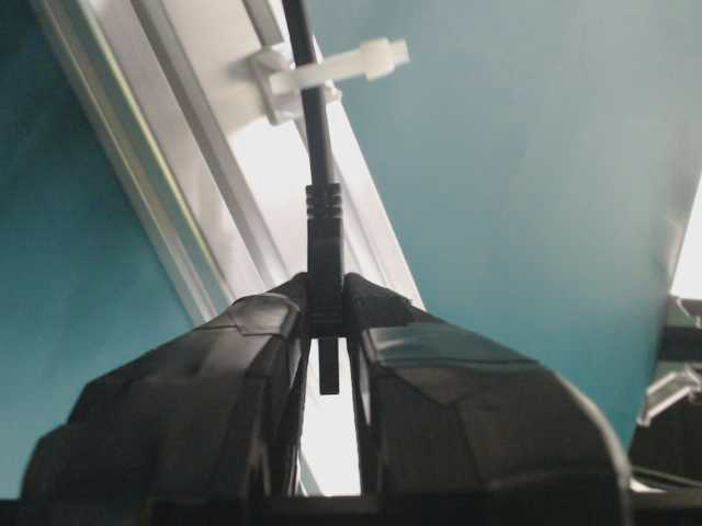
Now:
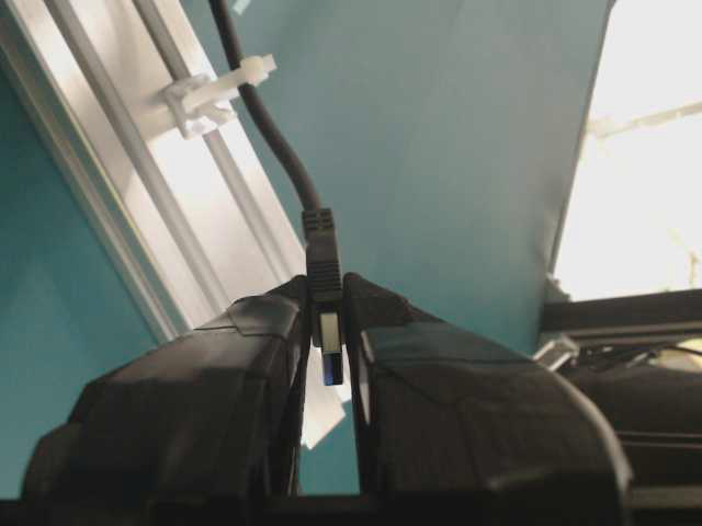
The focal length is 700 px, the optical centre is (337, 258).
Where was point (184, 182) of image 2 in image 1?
[269, 181]
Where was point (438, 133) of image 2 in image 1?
[560, 119]
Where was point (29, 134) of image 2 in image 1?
[73, 109]
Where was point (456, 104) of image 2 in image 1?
[582, 85]
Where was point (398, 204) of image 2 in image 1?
[511, 205]
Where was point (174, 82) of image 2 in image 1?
[263, 49]
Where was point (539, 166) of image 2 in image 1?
[666, 161]
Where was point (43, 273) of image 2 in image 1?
[84, 290]
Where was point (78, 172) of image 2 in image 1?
[134, 163]
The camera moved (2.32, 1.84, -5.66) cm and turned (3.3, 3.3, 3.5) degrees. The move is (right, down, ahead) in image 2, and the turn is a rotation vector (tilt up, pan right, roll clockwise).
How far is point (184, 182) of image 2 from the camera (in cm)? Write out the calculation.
Match in image 1: (269, 181)
Lens distortion: small
With the camera's turn undone = (269, 181) rotated by (-3.3, -3.3, -3.5) degrees = (225, 227)
Parallax in y = 227 - 182 = 45 px
Pixels from centre = 227 - 258 = -31 px
Depth = (focal length * move down - pixels from centre * move ahead) / parallax = (700 * 1.84 - (-31) * (-5.66)) / 45 = (1288 - 175.46) / 45 = 1112.54 / 45 = 24.7 cm
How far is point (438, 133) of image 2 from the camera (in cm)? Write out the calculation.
Match in image 1: (560, 119)
Lens distortion: small
With the camera's turn undone = (560, 119) rotated by (-3.3, -3.3, -3.5) degrees = (507, 151)
Parallax in x = 507 - 438 = 69 px
Pixels from centre = 507 - 337 = 170 px
Depth = (focal length * move right - pixels from centre * move ahead) / parallax = (700 * 2.32 - 170 * (-5.66)) / 69 = (1624 - (-962.2)) / 69 = 2586.2 / 69 = 37.5 cm
